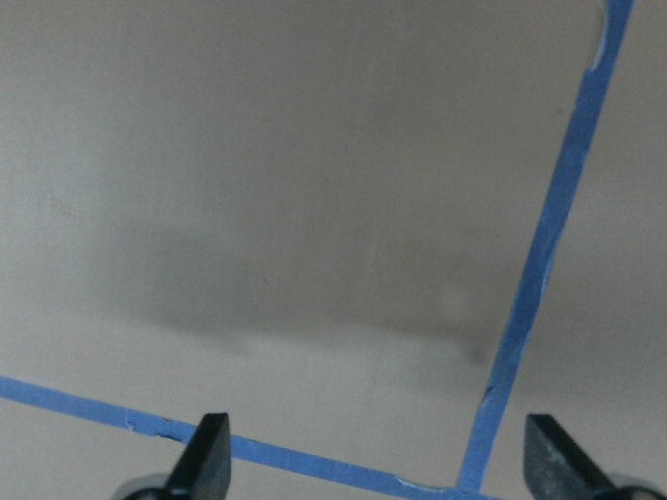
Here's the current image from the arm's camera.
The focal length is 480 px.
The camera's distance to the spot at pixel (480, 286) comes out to 18.5 centimeters.
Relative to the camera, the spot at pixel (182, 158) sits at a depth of 18.8 centimeters.
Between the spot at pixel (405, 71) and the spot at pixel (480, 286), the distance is 8.6 centimeters.
